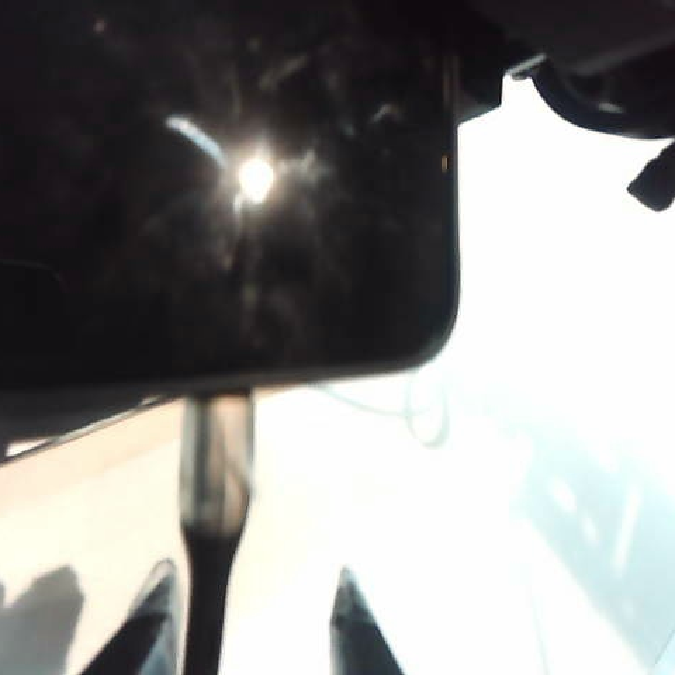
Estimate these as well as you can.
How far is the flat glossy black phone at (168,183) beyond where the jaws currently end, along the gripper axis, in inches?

0.5 inches more.

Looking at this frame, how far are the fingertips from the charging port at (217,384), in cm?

Around 3.5 centimeters, I'd say.

